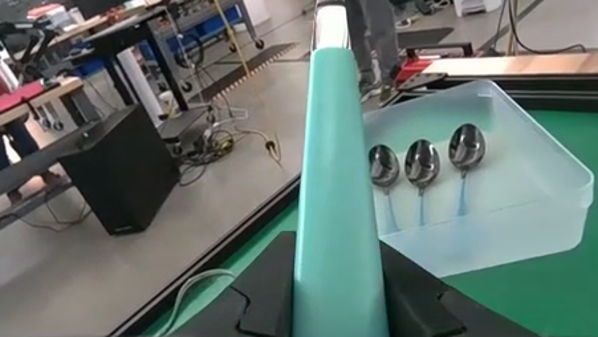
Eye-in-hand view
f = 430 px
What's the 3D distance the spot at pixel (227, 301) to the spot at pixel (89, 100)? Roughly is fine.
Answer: They're about 128 in apart.
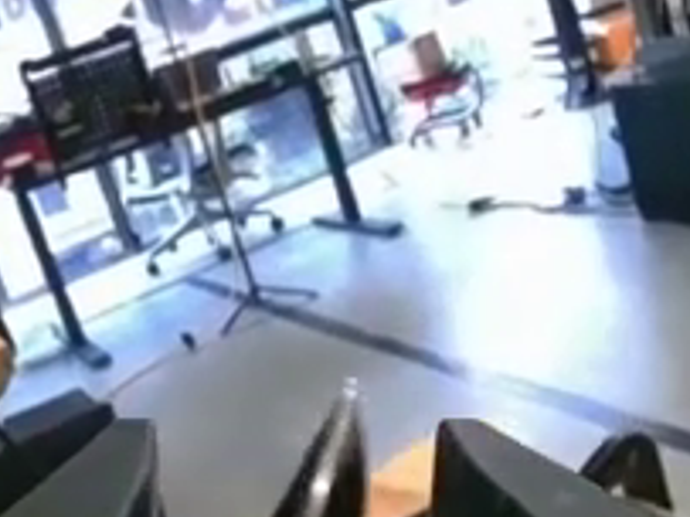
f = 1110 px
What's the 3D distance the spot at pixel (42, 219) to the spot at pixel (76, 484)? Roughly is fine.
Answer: They're about 178 in apart.
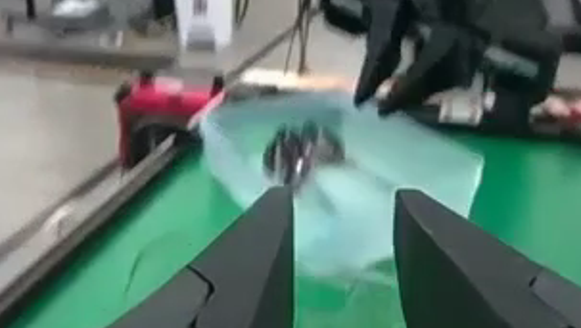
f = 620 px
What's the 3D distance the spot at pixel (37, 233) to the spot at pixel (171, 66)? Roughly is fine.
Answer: They're about 79 in apart.
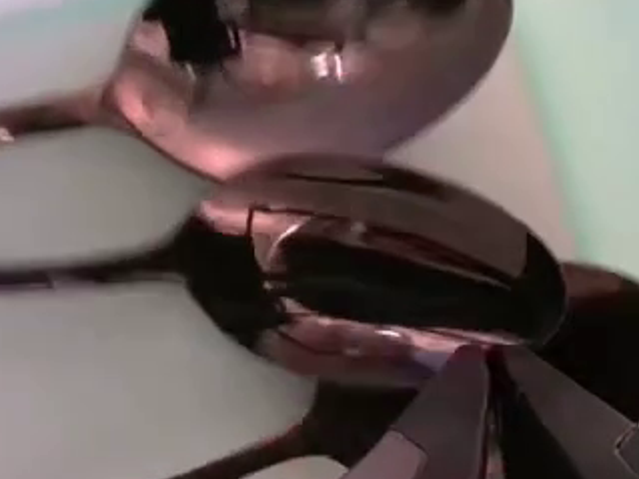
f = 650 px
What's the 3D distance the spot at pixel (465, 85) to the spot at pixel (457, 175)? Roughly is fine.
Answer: They're about 1 in apart.
